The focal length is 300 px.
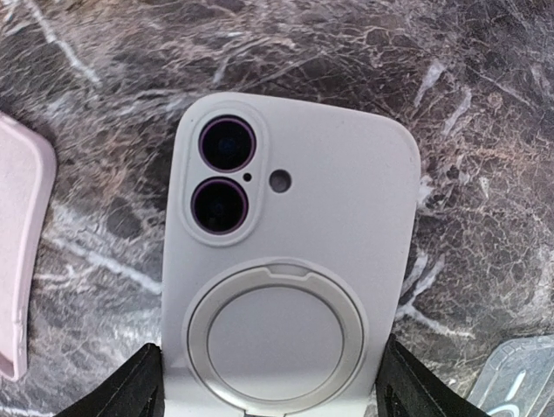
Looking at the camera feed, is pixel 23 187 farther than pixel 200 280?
Yes

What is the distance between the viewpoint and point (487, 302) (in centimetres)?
10.8

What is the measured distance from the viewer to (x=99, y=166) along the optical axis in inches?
4.03

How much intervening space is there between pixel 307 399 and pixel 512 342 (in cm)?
11.5

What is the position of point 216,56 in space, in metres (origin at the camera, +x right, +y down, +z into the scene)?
(-0.021, -0.054, 0.096)

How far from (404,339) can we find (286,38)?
127mm

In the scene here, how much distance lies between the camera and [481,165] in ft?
0.33

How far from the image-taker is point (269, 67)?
0.10 meters

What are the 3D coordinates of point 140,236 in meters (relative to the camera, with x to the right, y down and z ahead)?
(-0.052, 0.011, 0.106)

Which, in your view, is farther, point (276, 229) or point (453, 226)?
point (453, 226)

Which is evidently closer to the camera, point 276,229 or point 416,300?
point 276,229

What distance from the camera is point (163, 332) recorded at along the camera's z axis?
0.08 metres

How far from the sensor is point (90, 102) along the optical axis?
99 millimetres

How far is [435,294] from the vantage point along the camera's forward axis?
10.7 cm

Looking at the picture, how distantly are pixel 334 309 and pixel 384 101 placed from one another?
0.07 metres

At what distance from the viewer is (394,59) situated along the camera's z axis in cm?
9.5

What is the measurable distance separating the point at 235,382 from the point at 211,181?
62 mm

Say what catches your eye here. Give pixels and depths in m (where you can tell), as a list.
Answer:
- soft pink case [16,261]: 0.105 m
- white cased phone [295,226]: 0.079 m
- round ring [200,336]
